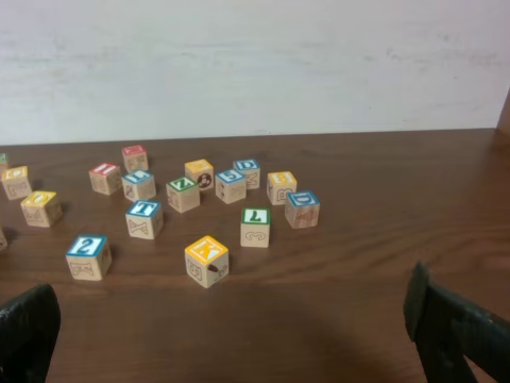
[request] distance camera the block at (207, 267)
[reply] About 0.30 m from the camera.
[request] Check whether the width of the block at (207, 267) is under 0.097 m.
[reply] Yes.
